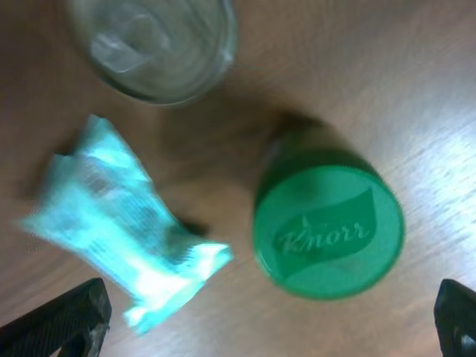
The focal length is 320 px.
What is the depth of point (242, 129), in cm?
20.6
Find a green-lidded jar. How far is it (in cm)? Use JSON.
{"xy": [328, 226], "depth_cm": 13.6}
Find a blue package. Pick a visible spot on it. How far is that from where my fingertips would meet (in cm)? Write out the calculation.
Where the fingertips would meet: pixel (273, 295), depth ≈ 9.5 cm
Blue package: pixel (103, 216), depth ≈ 18.8 cm
Forward = object depth - fingertip depth = 18.8 - 9.5 = 9.3 cm
Right of the fingertips ≈ -10.0 cm
Down from the fingertips ≈ -1.2 cm
Distance = √(forward² + right² + down²) = √(9.3² + (-10.0)² + (-1.2)²) = 13.7 cm
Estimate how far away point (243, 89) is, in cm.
19.7
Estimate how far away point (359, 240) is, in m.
0.14
